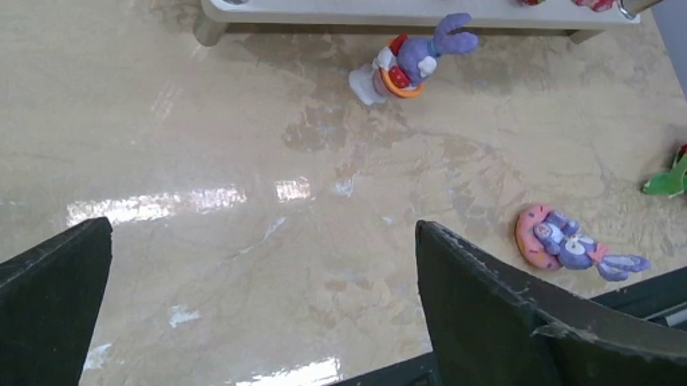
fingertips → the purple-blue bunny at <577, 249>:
41 cm.
